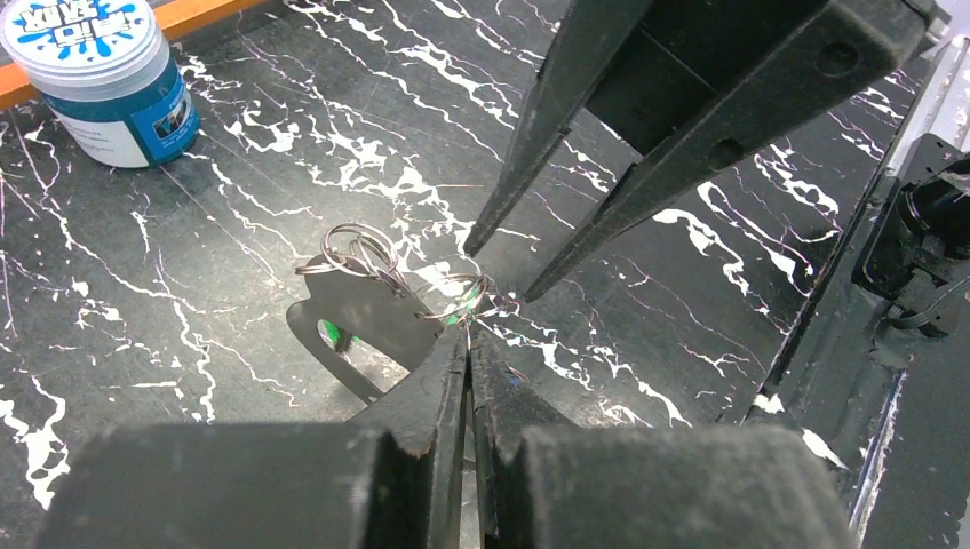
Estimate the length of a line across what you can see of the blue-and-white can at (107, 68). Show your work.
True span ≈ 6.5 cm
Edge pixels: (53, 110), (159, 29)
Apparent span = √((159 - 53)² + (110 - 29)²) = 133 px
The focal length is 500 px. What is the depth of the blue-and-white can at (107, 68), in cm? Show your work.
Depth = focal length × true span / apparent span = 500 × 6.5 / 133 = 24.4 cm
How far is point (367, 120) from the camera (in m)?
0.326
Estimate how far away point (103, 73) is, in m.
0.226
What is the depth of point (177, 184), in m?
0.280
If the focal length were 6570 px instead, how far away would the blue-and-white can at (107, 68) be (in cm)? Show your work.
Depth = focal length × true span / apparent span = 6570 × 6.5 / 133 = 321.1 cm
